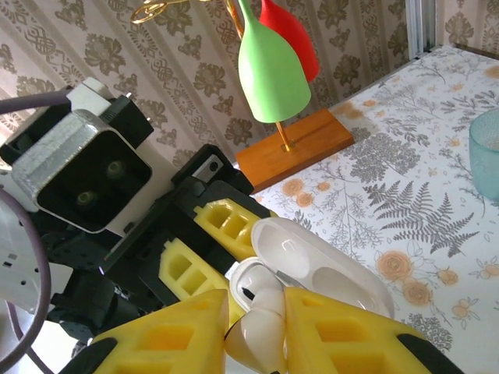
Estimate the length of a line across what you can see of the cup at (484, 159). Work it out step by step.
Real size ≈ 10.2 cm
Opposite edges: (484, 114), (484, 195)
Size in the image = 195 − 114 = 81 px
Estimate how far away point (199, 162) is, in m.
0.176
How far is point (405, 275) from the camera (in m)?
0.366
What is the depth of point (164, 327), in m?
0.070
